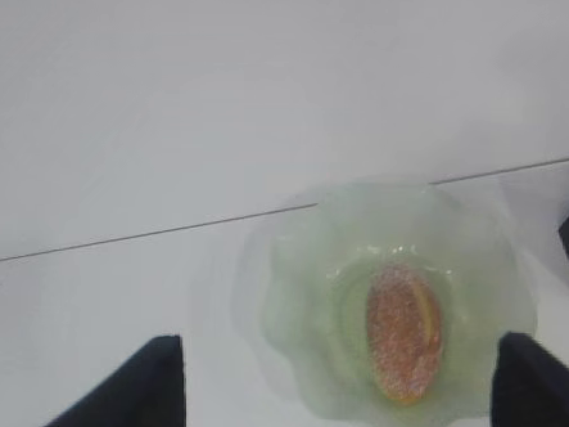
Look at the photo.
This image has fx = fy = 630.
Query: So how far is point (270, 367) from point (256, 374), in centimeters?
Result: 1.3 centimeters
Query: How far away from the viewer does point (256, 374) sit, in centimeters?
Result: 53.8 centimeters
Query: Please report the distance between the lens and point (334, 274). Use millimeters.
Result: 566 millimeters
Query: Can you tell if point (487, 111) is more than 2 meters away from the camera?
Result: no
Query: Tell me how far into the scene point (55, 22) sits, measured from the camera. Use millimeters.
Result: 726 millimeters
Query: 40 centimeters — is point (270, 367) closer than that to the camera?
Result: no
